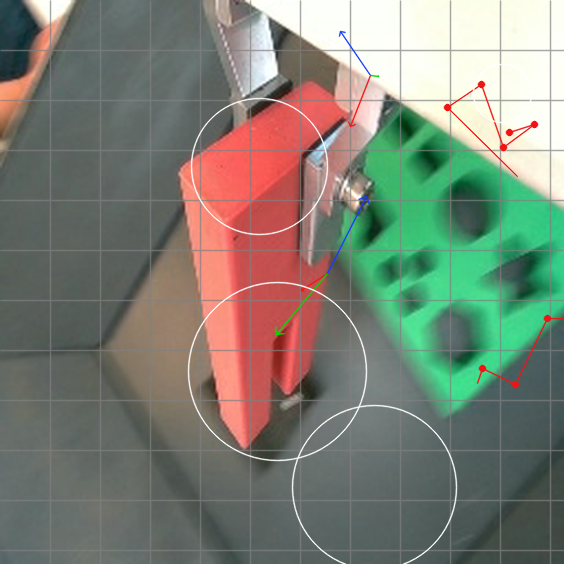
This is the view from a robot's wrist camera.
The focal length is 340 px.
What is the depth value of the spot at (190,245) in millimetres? 514
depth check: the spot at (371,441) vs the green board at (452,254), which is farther spot at (371,441)
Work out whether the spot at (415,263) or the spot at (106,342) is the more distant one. spot at (106,342)
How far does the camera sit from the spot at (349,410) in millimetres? 434
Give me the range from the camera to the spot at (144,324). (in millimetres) 536
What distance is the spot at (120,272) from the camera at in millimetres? 522
